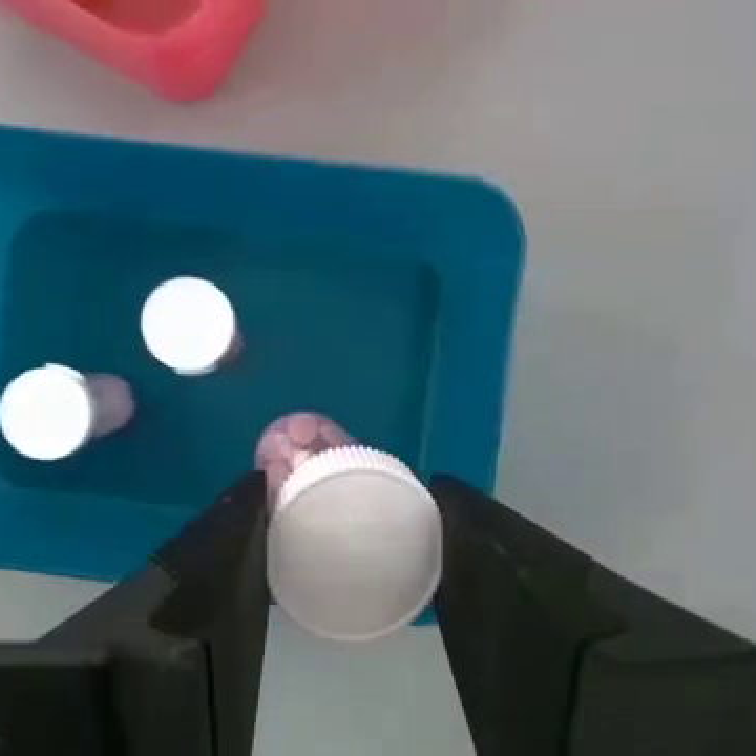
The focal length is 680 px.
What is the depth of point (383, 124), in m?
0.251
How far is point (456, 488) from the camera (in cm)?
9.9
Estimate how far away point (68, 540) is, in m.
0.223
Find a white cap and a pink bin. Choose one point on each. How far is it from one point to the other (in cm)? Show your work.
White cap: pixel (353, 534), depth ≈ 9.6 cm
Pink bin: pixel (166, 40), depth ≈ 18.9 cm
Gap in the image plane ≈ 12.5 cm
Depth gap = 18.9 - 9.6 = 9.3 cm
Straight-line distance = √(gap in the image plane² + depth gap²) = √(12.5² + 9.3²) = 15.6 cm
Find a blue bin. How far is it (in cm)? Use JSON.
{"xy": [36, 223], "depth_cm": 25.6}
